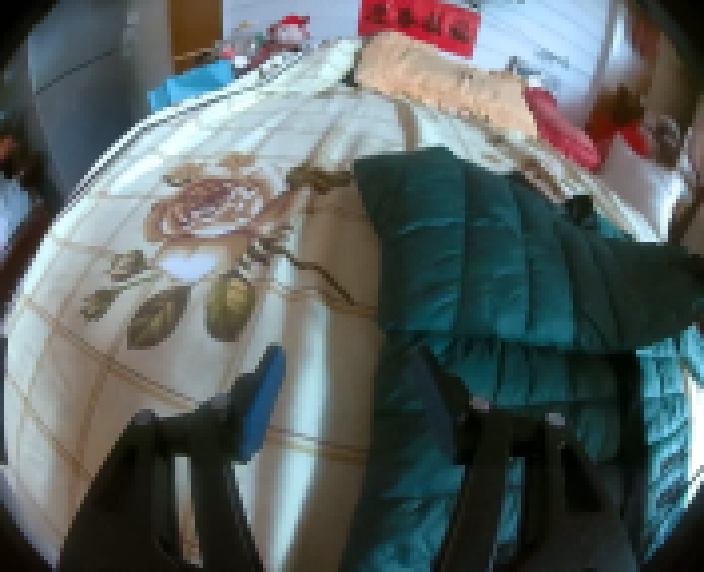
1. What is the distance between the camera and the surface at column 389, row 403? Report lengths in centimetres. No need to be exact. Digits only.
13
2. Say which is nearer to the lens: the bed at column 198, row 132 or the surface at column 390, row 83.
bed at column 198, row 132
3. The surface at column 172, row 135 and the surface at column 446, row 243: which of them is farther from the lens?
surface at column 172, row 135
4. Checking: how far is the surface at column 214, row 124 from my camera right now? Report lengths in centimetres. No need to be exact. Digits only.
37
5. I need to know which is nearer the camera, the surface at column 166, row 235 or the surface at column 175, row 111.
surface at column 166, row 235
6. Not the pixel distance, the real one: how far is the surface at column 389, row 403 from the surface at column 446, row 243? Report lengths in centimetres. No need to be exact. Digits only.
10
